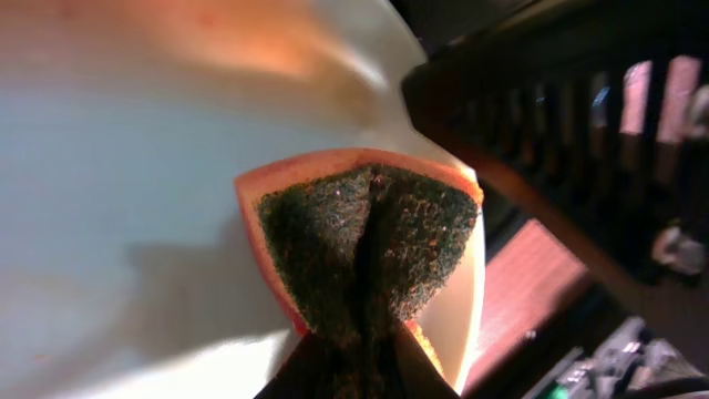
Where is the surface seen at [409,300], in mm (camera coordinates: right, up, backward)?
(10, -20, -73)

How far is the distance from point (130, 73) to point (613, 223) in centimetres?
9.7

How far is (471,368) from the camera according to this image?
0.190 meters

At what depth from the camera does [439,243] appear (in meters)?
0.073

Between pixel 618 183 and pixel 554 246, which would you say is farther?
pixel 554 246

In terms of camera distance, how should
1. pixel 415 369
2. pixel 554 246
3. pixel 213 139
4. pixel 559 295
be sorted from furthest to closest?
pixel 559 295, pixel 554 246, pixel 213 139, pixel 415 369

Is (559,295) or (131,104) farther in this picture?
(559,295)

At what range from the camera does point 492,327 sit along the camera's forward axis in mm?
183

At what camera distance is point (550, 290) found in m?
0.194

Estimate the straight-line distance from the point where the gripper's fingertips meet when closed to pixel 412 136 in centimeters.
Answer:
5.6

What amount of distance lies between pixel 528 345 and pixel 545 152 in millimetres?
177

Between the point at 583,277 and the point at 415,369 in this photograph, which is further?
the point at 583,277

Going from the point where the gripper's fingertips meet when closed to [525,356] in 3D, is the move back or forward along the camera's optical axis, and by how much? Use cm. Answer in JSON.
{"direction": "forward", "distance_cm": 11.6}

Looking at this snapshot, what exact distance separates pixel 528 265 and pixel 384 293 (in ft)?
0.428

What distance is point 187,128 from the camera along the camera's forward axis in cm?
8.1

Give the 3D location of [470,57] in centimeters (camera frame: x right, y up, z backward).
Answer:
(2.0, 2.5, -6.3)

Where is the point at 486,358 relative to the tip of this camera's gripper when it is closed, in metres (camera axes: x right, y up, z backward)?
(0.071, -0.052, -0.098)

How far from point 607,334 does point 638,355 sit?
0.051 metres

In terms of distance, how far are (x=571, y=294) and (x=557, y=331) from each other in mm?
27

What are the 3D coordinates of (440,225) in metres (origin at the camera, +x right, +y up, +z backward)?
(0.017, -0.005, -0.073)

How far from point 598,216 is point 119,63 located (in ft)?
0.316

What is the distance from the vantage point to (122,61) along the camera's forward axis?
0.072 metres

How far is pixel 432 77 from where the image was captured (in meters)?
0.073

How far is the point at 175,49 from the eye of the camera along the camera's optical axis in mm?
75

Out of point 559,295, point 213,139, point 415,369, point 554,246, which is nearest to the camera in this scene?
point 415,369

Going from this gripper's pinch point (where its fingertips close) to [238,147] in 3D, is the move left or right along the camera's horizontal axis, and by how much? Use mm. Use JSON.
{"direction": "left", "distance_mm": 28}

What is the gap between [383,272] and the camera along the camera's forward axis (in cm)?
7.1
